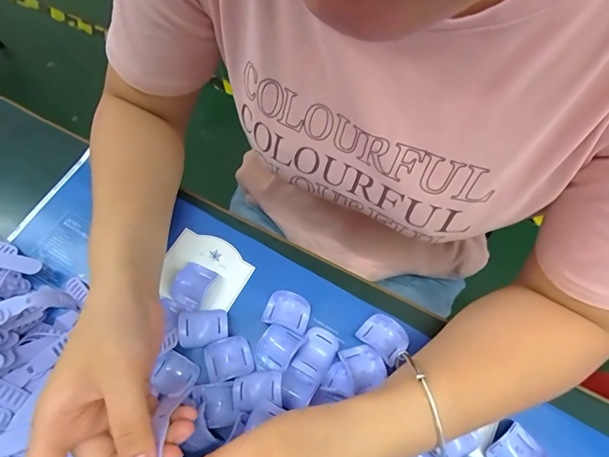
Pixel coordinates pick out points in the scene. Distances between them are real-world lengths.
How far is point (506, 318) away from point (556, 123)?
13.4cm

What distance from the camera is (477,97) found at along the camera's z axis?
205 millimetres

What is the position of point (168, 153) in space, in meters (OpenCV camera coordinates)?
(-0.125, -0.069, 0.341)

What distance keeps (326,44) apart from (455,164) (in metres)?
0.104

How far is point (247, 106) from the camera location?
0.915ft

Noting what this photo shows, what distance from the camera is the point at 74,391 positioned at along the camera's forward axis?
204 millimetres

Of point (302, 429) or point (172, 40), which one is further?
point (172, 40)

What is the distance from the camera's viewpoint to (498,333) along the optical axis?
0.260 m

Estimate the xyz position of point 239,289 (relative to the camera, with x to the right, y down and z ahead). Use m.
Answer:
(-0.058, 0.054, 0.335)

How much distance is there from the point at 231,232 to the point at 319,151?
5.12 inches

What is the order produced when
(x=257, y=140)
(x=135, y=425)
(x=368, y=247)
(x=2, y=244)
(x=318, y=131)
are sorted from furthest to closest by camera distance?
(x=368, y=247) > (x=2, y=244) > (x=257, y=140) > (x=318, y=131) > (x=135, y=425)

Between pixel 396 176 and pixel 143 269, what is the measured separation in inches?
7.25

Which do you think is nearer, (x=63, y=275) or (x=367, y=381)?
(x=367, y=381)

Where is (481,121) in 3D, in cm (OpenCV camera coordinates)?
(9.6, -5.8, 21.1)

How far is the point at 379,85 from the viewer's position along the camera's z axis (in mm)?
222

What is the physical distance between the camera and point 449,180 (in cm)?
23.9

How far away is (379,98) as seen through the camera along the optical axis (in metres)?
0.226

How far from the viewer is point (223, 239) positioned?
352 millimetres

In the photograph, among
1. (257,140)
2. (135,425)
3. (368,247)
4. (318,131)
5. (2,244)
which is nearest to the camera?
(135,425)

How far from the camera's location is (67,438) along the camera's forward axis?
0.661 ft

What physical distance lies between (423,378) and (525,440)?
0.415 ft

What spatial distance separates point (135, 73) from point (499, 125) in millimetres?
274

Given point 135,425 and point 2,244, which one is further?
point 2,244
